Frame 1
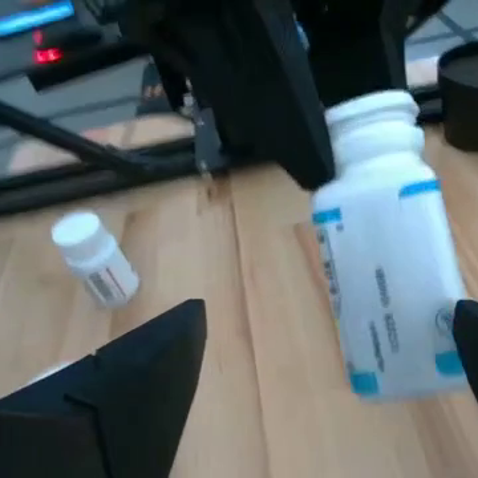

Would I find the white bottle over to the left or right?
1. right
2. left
1.
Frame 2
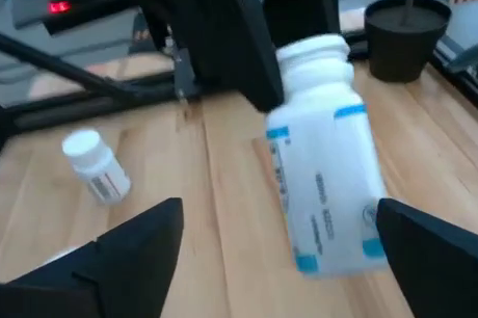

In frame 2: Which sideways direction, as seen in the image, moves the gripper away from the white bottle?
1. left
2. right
1.
